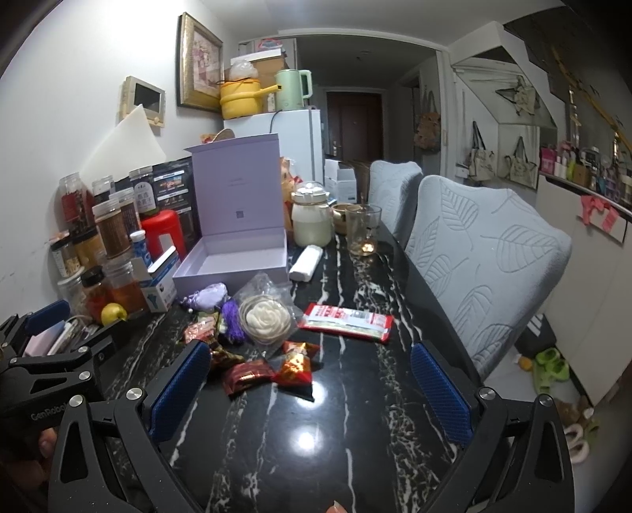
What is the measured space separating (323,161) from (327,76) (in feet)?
8.581

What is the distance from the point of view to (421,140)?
1980 mm

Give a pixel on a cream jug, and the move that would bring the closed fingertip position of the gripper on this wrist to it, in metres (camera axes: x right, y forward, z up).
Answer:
(312, 217), offset (0.003, 0.434, 0.158)

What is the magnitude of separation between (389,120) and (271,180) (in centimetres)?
370.3

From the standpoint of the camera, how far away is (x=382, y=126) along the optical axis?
11.187 ft

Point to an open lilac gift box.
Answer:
[233,264]

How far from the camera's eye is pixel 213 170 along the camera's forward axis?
1.743ft

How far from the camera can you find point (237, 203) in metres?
0.571

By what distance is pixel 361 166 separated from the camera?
1.271 meters

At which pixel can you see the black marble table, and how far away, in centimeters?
[316,434], 21.1 centimeters

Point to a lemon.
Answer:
(113, 314)

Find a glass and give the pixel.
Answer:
(363,229)

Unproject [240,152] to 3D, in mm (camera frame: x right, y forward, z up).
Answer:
(-170, 521, 282)

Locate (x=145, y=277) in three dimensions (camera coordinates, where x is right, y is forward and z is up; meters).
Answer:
(-0.297, 0.364, -0.014)

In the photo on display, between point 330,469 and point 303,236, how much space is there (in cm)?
49.9

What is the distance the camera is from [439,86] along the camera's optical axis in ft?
4.754

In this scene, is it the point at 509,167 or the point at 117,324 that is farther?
the point at 509,167

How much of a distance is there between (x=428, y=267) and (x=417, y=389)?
0.348m

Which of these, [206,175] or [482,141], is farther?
[482,141]

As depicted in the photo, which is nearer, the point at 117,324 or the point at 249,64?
the point at 117,324

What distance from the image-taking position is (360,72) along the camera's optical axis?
2338mm

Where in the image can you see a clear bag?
(265, 320)

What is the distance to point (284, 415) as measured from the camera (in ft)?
0.767
